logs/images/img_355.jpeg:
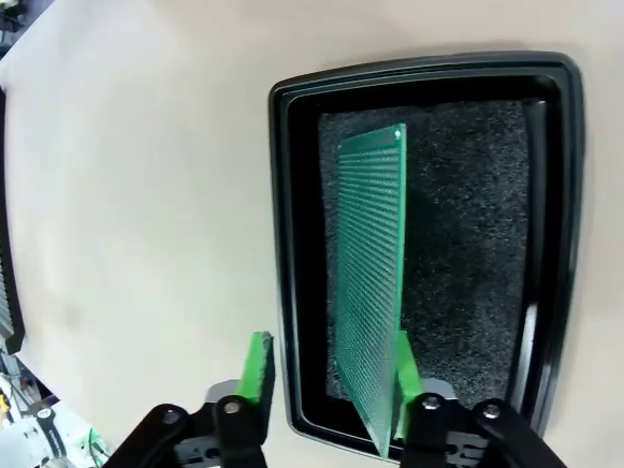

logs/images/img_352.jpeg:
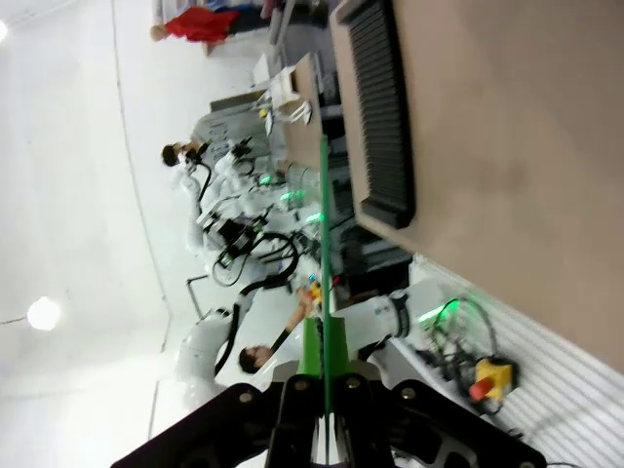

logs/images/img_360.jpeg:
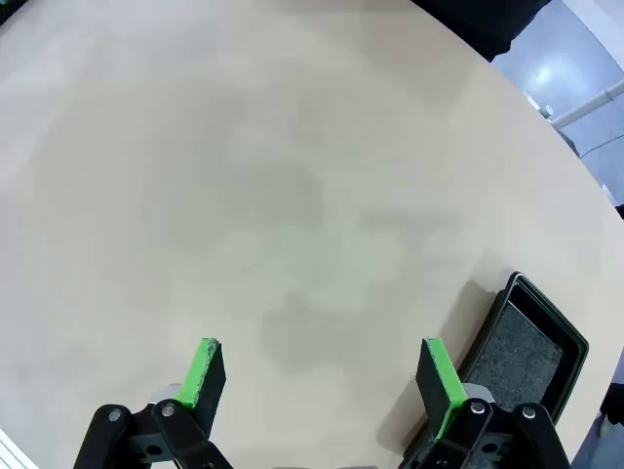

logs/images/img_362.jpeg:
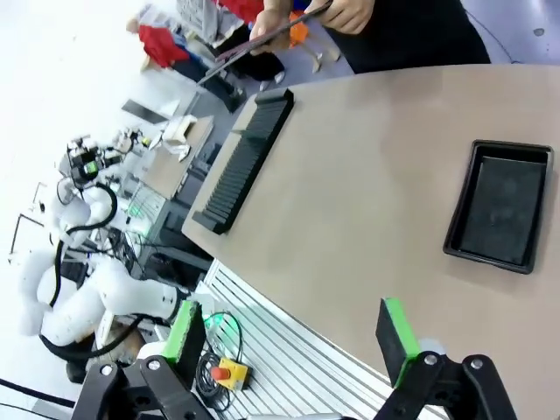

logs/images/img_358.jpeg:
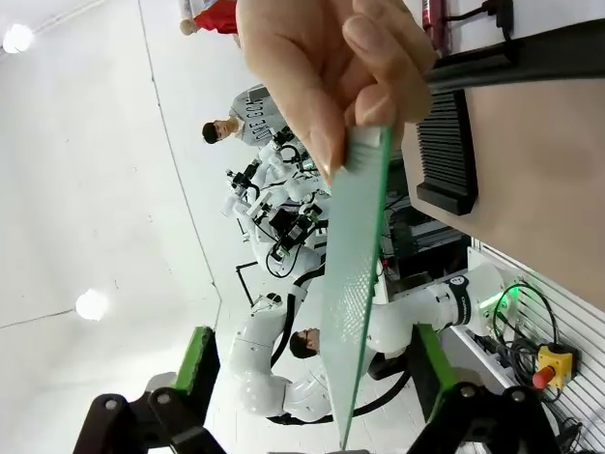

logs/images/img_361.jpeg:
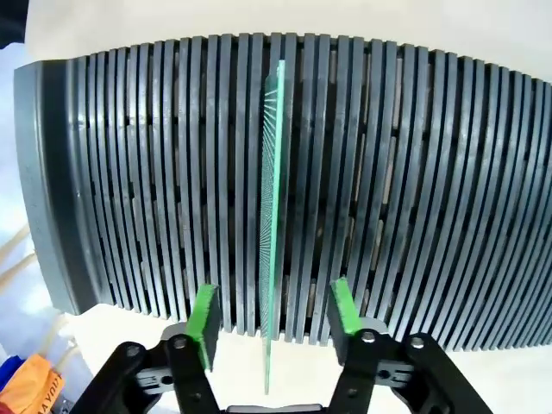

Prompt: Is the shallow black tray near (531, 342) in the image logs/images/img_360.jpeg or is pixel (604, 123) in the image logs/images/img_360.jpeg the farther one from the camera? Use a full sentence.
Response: Seen from the camera, of the shallow black tray near (531, 342) in the image logs/images/img_360.jpeg and pixel (604, 123) in the image logs/images/img_360.jpeg the further one is pixel (604, 123) in the image logs/images/img_360.jpeg.

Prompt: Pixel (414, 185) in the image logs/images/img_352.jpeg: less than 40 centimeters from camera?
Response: No.

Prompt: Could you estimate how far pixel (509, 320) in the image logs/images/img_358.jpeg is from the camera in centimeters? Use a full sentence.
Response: From the lens, pixel (509, 320) in the image logs/images/img_358.jpeg is about 76.1 centimeters away.

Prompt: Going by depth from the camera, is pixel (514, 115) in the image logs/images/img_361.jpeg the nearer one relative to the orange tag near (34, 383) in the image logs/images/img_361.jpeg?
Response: Yes.

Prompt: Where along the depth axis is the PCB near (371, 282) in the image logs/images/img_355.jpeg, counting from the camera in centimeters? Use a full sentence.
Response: The depth at the PCB near (371, 282) in the image logs/images/img_355.jpeg is 13.5 centimeters.

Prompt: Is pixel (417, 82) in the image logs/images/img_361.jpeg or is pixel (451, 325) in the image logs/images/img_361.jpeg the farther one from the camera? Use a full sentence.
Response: Between pixel (417, 82) in the image logs/images/img_361.jpeg and pixel (451, 325) in the image logs/images/img_361.jpeg, the greater distance from the camera belongs to pixel (451, 325) in the image logs/images/img_361.jpeg.

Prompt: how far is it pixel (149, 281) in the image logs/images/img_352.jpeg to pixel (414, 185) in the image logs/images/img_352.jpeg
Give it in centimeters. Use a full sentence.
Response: The segment joining pixel (149, 281) in the image logs/images/img_352.jpeg and pixel (414, 185) in the image logs/images/img_352.jpeg has a length of 494.8 centimeters.

